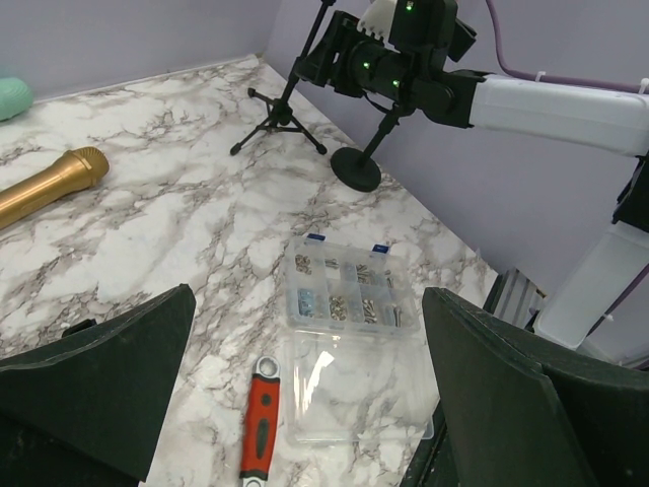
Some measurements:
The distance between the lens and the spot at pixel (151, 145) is 60.5 centimetres.
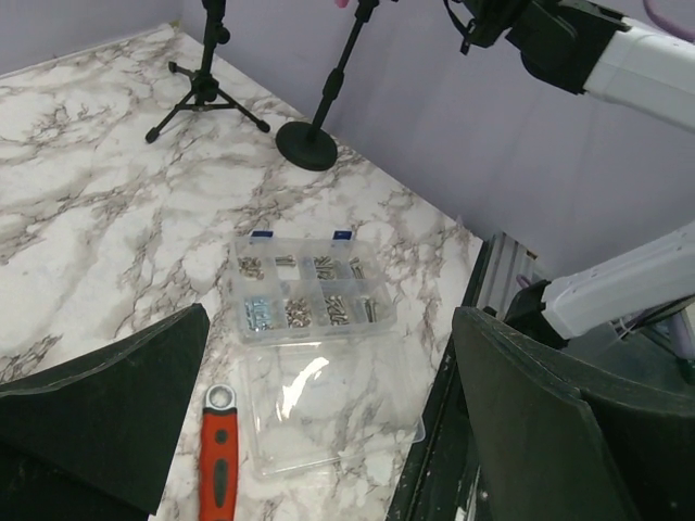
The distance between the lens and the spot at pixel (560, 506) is 7.7 centimetres.
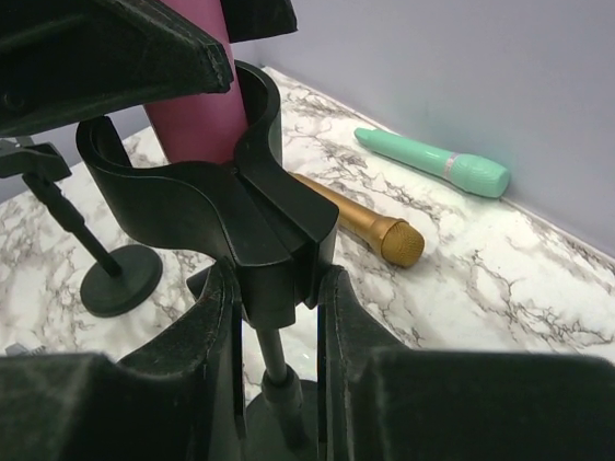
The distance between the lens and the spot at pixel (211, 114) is 13.7 centimetres.
